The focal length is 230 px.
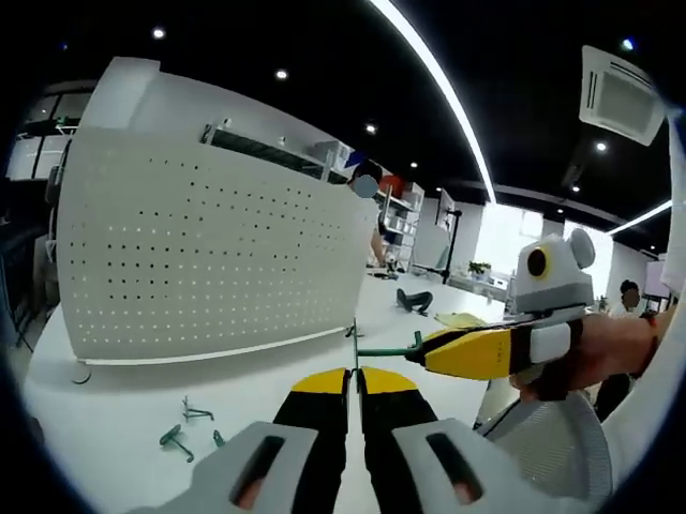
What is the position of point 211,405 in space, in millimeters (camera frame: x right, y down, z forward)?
(-201, 211, 238)

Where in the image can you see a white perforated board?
(214, 257)

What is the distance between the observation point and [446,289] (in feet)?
5.505

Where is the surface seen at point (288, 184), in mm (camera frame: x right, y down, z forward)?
(-112, -145, 398)

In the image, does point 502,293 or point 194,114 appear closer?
point 194,114

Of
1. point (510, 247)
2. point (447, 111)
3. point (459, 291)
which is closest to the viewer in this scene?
point (459, 291)

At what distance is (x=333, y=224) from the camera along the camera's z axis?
0.511 m

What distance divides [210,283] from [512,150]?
4.187m

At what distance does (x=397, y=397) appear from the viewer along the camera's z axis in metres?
0.071

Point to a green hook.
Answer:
(385, 352)

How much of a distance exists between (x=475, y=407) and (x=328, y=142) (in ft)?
10.798

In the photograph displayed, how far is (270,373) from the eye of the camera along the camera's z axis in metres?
0.367

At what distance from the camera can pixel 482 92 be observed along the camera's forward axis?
1737 mm

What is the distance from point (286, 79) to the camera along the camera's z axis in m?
2.240

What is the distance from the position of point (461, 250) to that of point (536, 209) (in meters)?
2.370

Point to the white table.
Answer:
[107, 428]

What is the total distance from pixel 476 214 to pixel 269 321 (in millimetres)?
5827

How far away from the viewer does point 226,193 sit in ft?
1.034

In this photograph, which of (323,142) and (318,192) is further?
(323,142)

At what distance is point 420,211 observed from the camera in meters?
5.292

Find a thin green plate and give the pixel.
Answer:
(355, 334)
